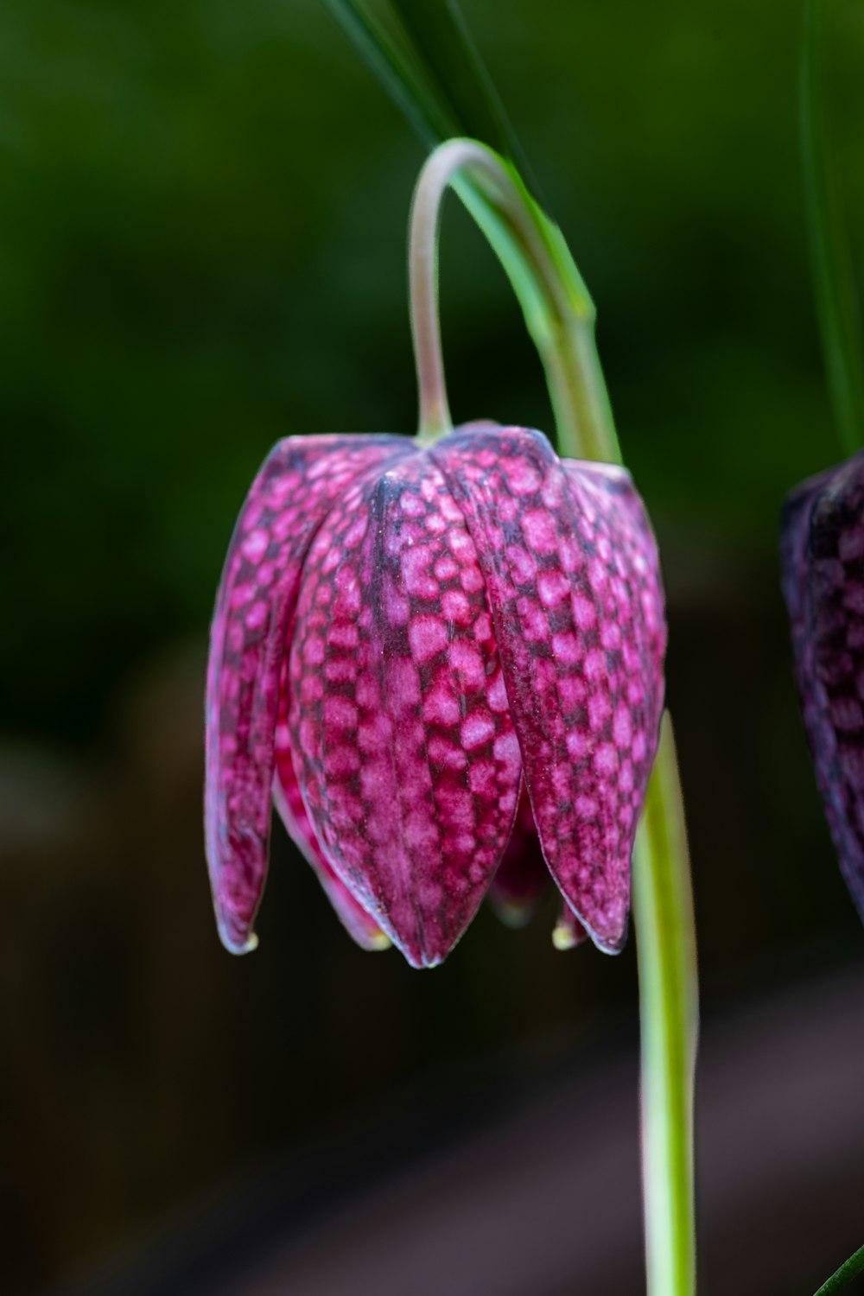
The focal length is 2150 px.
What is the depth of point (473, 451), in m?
0.160
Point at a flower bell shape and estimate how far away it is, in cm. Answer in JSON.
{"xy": [431, 679], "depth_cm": 15.3}
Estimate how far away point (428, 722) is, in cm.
15.3
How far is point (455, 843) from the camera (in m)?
0.152
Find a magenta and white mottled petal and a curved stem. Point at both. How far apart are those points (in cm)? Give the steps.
Magenta and white mottled petal: pixel (571, 648), depth ≈ 15.4 cm
Curved stem: pixel (532, 290), depth ≈ 16.8 cm
Difference across the image ≈ 2.8 cm
Depth difference = 16.8 - 15.4 = 1.4 cm
Straight-line distance = √(difference across the image² + depth difference²) = √(2.8² + 1.4²) = 3.1 cm
